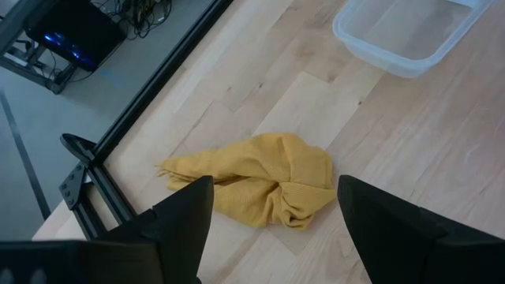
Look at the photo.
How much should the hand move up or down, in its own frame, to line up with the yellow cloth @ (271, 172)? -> Down 59 mm.
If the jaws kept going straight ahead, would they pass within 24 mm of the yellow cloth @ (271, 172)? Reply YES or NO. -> NO.
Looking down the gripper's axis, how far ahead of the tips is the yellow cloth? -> About 135 mm.
